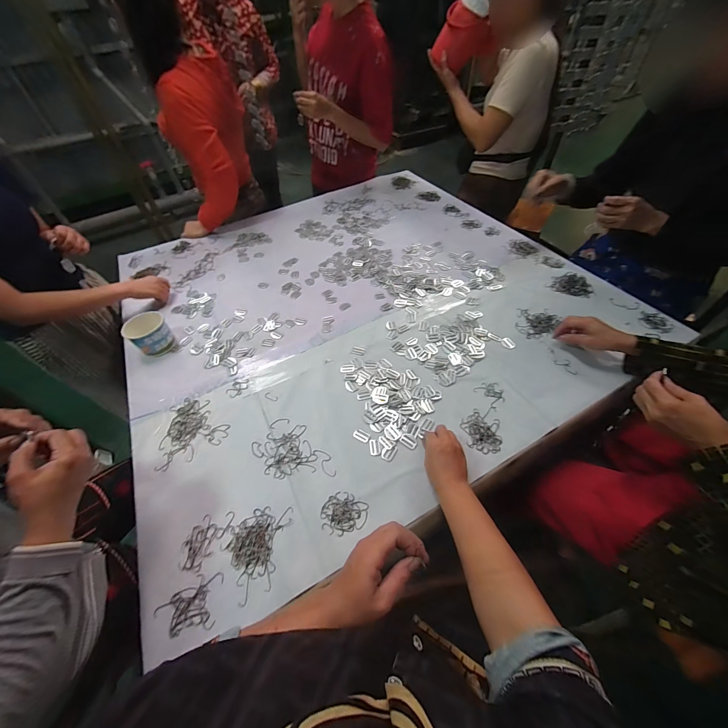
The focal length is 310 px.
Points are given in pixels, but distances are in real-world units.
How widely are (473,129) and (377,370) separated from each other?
107.2 centimetres

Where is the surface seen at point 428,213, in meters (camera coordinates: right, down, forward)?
(0.247, -0.574, 1.190)

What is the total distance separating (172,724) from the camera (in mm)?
195

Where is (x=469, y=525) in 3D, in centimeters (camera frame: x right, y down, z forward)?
(14.4, 22.1, 42.4)

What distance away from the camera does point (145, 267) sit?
3.598 feet

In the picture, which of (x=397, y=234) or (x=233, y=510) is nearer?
(x=233, y=510)

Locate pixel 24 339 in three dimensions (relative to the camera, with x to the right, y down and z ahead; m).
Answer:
(-0.874, -0.063, 0.801)

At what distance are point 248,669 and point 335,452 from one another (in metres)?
0.367

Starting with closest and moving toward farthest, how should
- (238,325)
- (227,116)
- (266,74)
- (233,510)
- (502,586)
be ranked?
(502,586) → (233,510) → (238,325) → (227,116) → (266,74)

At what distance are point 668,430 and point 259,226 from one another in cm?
129.6

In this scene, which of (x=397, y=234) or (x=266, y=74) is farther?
(x=266, y=74)

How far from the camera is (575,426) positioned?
61.6 centimetres

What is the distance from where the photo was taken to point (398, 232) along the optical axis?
1.120 meters

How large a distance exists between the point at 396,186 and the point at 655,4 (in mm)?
1098

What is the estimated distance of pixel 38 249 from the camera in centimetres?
83.2

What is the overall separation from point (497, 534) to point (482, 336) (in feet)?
1.545

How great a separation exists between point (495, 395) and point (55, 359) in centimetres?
113.8

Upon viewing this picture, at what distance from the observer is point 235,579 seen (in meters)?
0.481

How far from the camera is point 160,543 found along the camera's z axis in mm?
515

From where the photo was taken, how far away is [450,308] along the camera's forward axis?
843mm

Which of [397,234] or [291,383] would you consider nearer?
[291,383]

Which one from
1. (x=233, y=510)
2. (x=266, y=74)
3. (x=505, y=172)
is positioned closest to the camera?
(x=233, y=510)

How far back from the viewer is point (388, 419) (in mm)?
635
